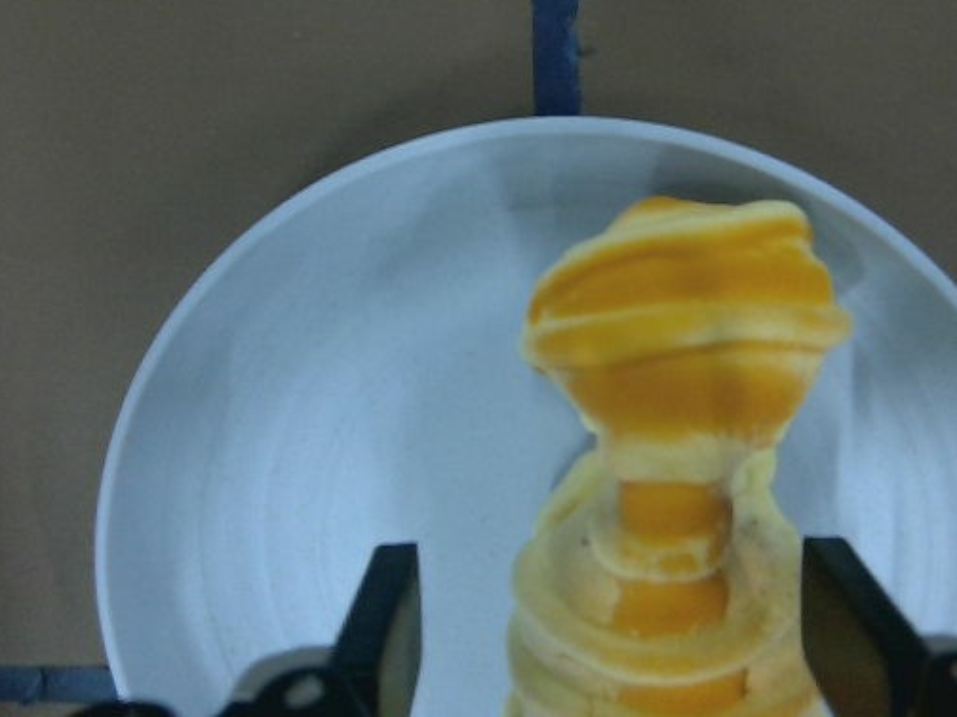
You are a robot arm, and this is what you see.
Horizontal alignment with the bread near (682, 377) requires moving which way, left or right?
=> right
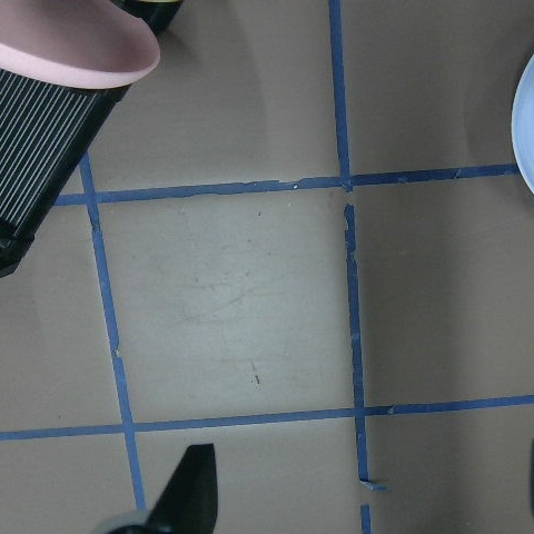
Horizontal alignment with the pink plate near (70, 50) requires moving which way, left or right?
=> left
